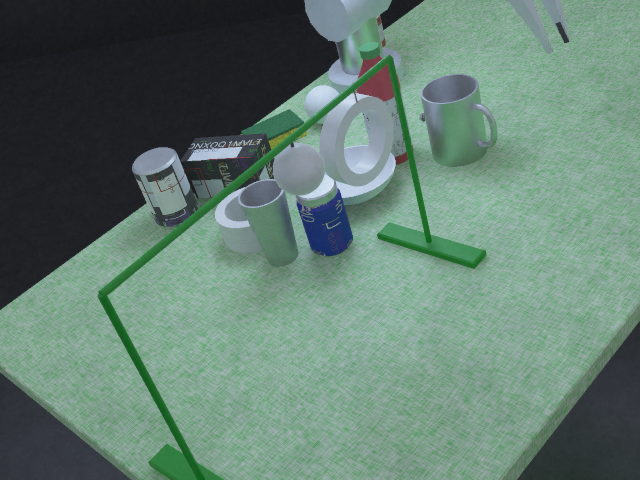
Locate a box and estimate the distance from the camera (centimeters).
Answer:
(224, 162), 133.8 centimeters

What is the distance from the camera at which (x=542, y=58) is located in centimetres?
148.8

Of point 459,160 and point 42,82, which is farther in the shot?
point 42,82

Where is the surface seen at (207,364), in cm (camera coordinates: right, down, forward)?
(-14.4, 16.0, 108.4)

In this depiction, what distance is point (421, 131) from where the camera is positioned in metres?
1.397

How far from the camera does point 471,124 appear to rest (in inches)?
49.33

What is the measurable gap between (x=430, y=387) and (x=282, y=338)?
21.8 centimetres

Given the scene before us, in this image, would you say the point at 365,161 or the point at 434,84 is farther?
the point at 434,84

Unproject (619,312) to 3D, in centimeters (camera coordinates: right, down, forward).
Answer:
(34.8, 8.4, 98.1)

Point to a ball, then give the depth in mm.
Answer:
(299, 169), 886 mm

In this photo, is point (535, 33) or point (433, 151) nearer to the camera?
point (535, 33)

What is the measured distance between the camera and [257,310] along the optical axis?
3.751 ft

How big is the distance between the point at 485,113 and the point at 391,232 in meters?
0.226

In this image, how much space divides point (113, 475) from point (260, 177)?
3.504 ft

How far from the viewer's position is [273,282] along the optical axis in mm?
1182

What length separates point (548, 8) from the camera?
4.045ft

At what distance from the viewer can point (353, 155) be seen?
52.80 inches

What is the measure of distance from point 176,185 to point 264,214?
237mm

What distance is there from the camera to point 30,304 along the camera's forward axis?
128.5cm
